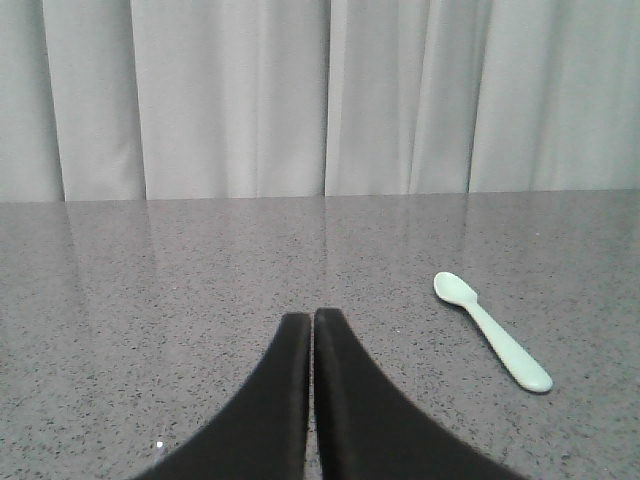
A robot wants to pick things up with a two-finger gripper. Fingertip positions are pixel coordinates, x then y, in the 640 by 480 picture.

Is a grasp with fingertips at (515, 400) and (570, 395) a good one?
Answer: No

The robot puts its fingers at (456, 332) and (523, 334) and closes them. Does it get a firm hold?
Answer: Yes

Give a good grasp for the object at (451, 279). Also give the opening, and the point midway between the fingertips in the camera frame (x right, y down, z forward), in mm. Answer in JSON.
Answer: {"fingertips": [[460, 327], [504, 325]], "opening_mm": 35, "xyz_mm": [134, 82, 380]}

